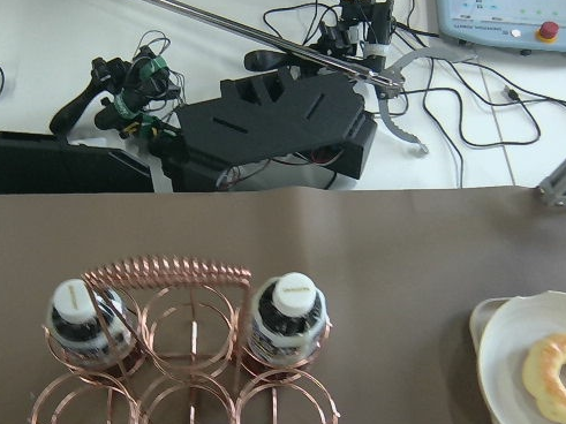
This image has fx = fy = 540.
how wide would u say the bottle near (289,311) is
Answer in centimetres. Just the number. 6.0
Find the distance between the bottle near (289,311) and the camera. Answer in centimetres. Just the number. 40.8
